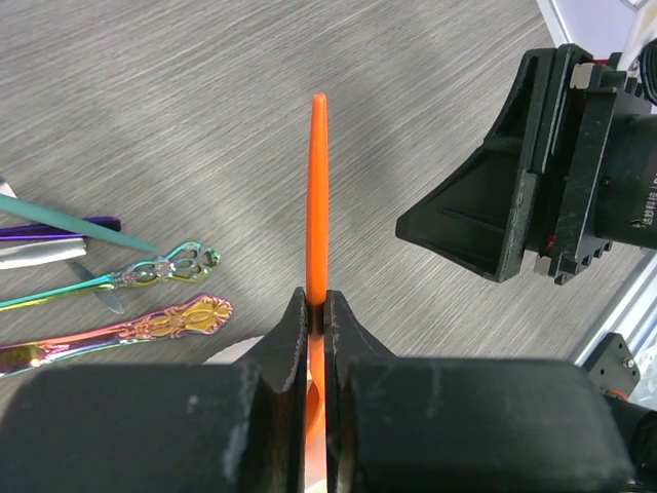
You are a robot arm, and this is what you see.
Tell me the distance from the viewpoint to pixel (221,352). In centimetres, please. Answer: Roughly 26.1 cm.
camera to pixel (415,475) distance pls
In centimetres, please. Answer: It's 2.9 cm away.
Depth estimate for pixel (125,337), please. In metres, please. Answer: 0.238 m, roughly.
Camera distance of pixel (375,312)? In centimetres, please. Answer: Close to 31.5 cm.
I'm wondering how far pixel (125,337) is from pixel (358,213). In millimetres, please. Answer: My estimate is 179 mm.
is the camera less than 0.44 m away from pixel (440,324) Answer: yes
